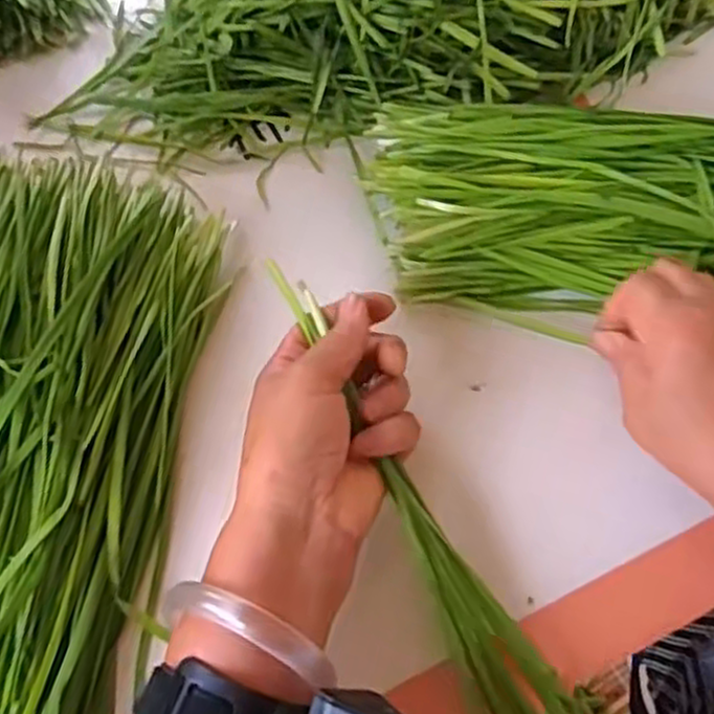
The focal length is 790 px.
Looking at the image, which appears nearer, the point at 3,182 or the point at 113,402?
the point at 113,402

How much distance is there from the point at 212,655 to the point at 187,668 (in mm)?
10

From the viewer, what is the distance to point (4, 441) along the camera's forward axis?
14.24 inches

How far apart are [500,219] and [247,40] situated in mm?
225

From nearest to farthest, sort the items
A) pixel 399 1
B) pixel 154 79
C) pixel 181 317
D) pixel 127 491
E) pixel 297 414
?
pixel 297 414, pixel 127 491, pixel 181 317, pixel 399 1, pixel 154 79

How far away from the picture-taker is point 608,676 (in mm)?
1036

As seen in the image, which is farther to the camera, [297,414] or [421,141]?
[421,141]

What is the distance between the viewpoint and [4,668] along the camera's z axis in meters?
0.332

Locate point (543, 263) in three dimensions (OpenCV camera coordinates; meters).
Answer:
(0.106, -0.053, 0.446)

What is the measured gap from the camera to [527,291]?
0.453 m

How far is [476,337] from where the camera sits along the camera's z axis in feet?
1.462

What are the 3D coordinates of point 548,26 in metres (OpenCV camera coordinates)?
(0.121, -0.209, 0.489)

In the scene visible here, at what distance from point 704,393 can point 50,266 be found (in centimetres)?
32.2

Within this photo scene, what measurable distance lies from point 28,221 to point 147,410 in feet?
0.415

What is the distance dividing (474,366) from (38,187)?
0.264 meters

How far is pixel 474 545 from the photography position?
15.16 inches

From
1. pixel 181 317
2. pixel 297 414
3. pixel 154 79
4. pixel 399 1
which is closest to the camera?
pixel 297 414

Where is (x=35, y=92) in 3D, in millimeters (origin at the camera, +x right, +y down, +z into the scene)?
(-232, -191, 552)

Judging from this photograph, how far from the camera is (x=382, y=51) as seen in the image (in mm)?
494

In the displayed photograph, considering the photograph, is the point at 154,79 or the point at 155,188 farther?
the point at 154,79

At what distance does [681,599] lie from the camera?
1.215ft

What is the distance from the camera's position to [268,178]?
496 mm

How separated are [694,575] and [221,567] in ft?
0.704
